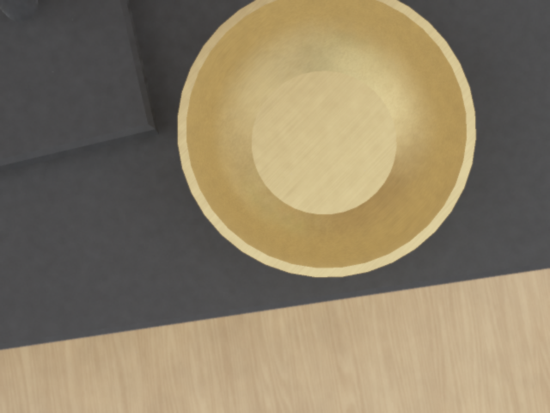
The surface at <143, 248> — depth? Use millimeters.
400
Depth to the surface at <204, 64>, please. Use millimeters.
372
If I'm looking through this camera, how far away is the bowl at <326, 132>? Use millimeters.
399
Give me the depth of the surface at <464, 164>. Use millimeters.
366
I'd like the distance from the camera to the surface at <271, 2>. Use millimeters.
373
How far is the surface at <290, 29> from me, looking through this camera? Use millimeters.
390
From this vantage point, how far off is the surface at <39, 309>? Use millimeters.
398
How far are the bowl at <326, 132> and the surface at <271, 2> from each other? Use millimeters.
54
